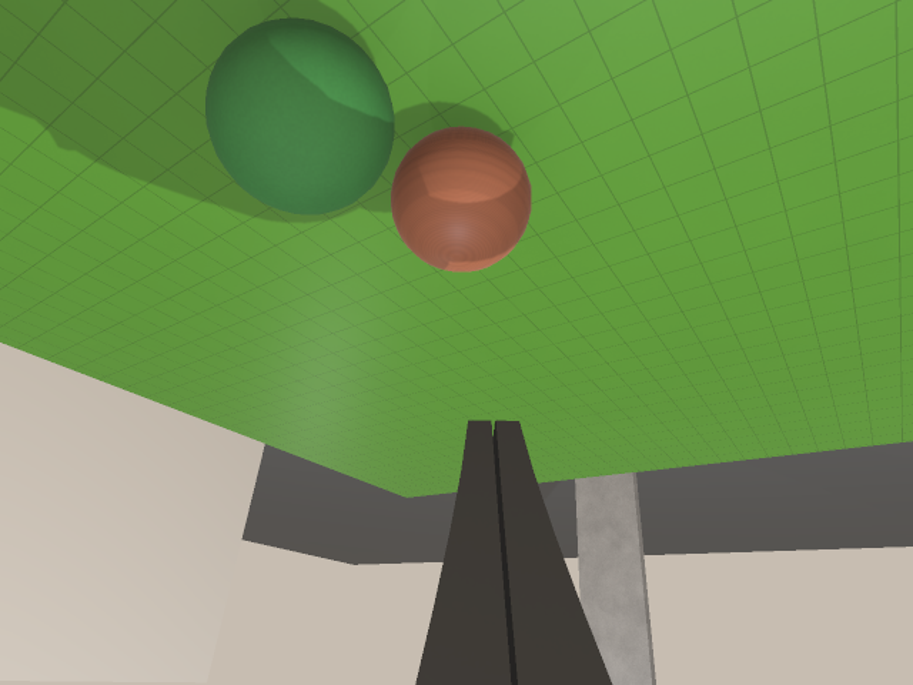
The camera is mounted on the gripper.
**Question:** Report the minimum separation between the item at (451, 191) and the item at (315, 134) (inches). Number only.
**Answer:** 0.2

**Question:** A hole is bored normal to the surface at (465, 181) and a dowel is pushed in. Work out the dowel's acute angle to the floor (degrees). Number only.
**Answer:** 28

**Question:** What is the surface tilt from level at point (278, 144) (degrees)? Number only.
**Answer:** 26

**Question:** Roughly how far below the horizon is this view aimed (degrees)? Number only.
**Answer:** 29

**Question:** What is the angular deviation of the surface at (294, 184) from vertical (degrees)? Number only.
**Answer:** 82

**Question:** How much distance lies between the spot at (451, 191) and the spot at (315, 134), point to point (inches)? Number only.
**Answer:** 1.3

